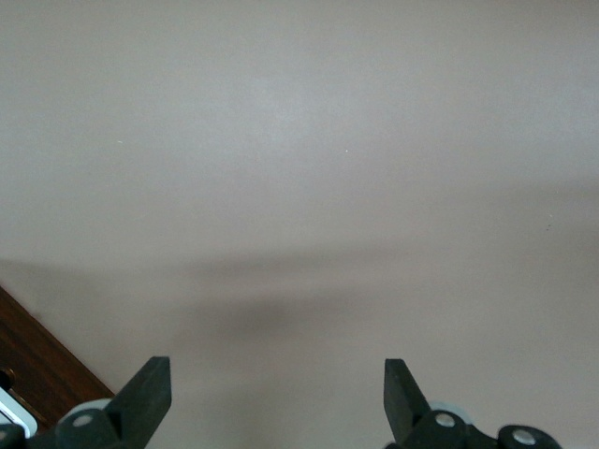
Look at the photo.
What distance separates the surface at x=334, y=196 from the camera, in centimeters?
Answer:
55.9 cm.
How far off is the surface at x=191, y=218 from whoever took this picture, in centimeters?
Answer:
55.2 cm.
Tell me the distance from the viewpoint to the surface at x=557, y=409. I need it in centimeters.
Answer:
65.5 cm.
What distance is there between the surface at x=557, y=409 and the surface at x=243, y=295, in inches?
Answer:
23.7 in.
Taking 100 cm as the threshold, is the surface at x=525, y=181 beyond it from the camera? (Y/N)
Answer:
N.
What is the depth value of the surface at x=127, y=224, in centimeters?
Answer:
54.7 cm.
